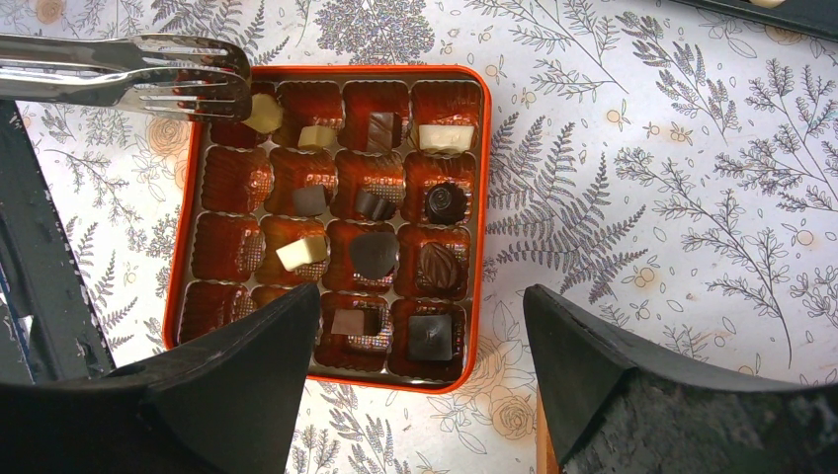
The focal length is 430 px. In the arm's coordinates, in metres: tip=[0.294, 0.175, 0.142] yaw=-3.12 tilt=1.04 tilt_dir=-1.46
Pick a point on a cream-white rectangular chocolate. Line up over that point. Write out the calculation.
Cream-white rectangular chocolate: pixel (303, 252)
Spot straight below the gripper: (448, 300)
Offset right in the image ≈ -0.091 m
Offset up in the image ≈ 0.031 m
Image right, in the arm's axes = (cos(yaw), sin(yaw)) = (cos(-3.12), sin(-3.12)) = (-1.000, -0.022)
Image up, in the arm's axes = (-sin(yaw), cos(yaw)) = (0.022, -1.000)
Move = offset right × image right + offset up × image up = -0.091 × (-1.000, -0.022) + 0.031 × (0.022, -1.000) = (0.092, -0.029) m
Goal = tip + move = (0.294, 0.175) + (0.092, -0.029) = (0.386, 0.146) m
Distance to move = √(0.092² + (-0.029)²) = 0.096 m
Lined up to begin with (within 0.02 m)? 0.096 ≥ 0.02, so no
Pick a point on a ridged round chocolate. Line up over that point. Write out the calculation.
Ridged round chocolate: pixel (438, 259)
Spot straight below the gripper: (448, 300)
Offset right in the image ≈ -0.009 m
Offset up in the image ≈ 0.027 m
Image right, in the arm's axes = (cos(yaw), sin(yaw)) = (cos(-3.12), sin(-3.12)) = (-1.000, -0.022)
Image up, in the arm's axes = (-sin(yaw), cos(yaw)) = (0.022, -1.000)
Move = offset right × image right + offset up × image up = -0.009 × (-1.000, -0.022) + 0.027 × (0.022, -1.000) = (0.010, -0.027) m
Goal = tip + move = (0.294, 0.175) + (0.010, -0.027) = (0.304, 0.148) m
Distance to move = √(0.010² + (-0.027)²) = 0.029 m
Lined up to begin with (within 0.02 m)? 0.029 ≥ 0.02, so no
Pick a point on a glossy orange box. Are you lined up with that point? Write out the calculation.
Glossy orange box: pixel (248, 167)
Spot straight below the gripper: (448, 300)
Offset right in the image ≈ -0.139 m
Offset up in the image ≈ 0.093 m
Image right, in the arm's axes = (cos(yaw), sin(yaw)) = (cos(-3.12), sin(-3.12)) = (-1.000, -0.022)
Image up, in the arm's axes = (-sin(yaw), cos(yaw)) = (0.022, -1.000)
Move = offset right × image right + offset up × image up = -0.139 × (-1.000, -0.022) + 0.093 × (0.022, -1.000) = (0.141, -0.090) m
Goal = tip + move = (0.294, 0.175) + (0.141, -0.090) = (0.435, 0.085) m
Distance to move = √(0.141² + (-0.090)²) = 0.167 m
Lined up (within 0.02 m)? 0.167 ≥ 0.02, so no
